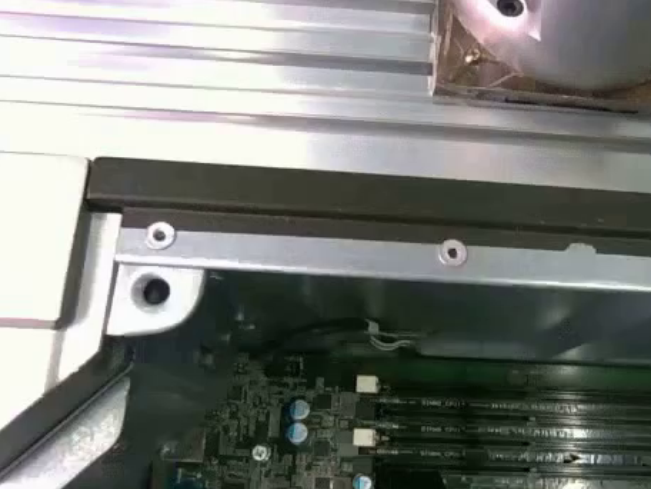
The estimated depth of the spot at pixel 491,373 from the camera is 23.0 cm.
The z-distance from the camera to the spot at pixel 396,469 is 21.7 cm.
The camera's distance to the spot at pixel 581,388 comes out to 22.8 cm.
The camera's distance to the spot at pixel 603,429 comes out to 22.3 cm.
Measured from the camera, the spot at pixel 369,368 is 22.7 cm away.
